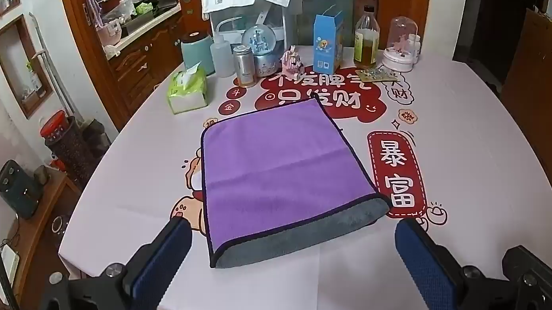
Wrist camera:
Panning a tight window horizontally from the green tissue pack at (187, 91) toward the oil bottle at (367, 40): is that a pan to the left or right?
right
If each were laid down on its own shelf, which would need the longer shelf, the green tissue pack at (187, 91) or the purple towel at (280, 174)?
the purple towel
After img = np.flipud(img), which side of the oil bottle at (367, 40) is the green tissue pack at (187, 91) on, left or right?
left
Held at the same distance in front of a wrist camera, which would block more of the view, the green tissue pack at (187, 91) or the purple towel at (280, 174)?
the purple towel
